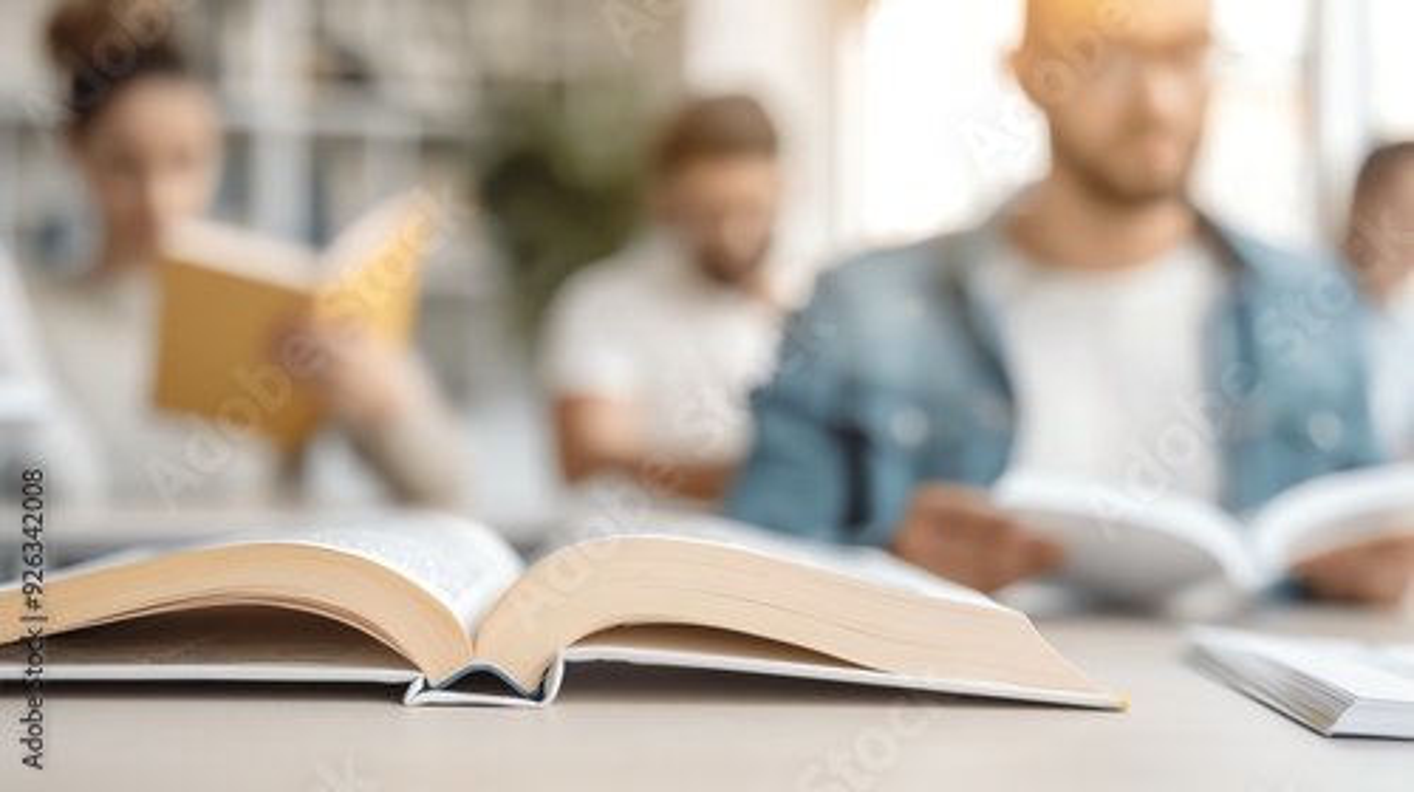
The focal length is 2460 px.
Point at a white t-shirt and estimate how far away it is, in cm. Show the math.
Position in the image: (1112, 369)
Edges: (999, 239), (1186, 496)
Size in the image = sqrt((1186 - 999)**2 + (496 - 239)**2) = 318 px
Physical size ~ 24.9 cm
Depth = focal length * physical size / size in the image = 2460 * 24.9 / 318 = 192.6 cm
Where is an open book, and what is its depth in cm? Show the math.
Position in the image: (267, 304)
Edges: (156, 374), (434, 230)
Size in the image = sqrt((434 - 156)**2 + (374 - 230)**2) = 313 px
Physical size ~ 29.1 cm
Depth = focal length * physical size / size in the image = 2460 * 29.1 / 313 = 228.7 cm
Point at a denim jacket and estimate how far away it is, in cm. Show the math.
Position in the image: (957, 394)
Edges: (753, 411), (1364, 354)
Size in the image = sqrt((1364 - 753)**2 + (411 - 354)**2) = 614 px
Physical size ~ 47.6 cm
Depth = focal length * physical size / size in the image = 2460 * 47.6 / 614 = 190.7 cm
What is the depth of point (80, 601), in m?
1.202
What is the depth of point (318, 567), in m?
1.193
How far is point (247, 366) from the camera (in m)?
2.299
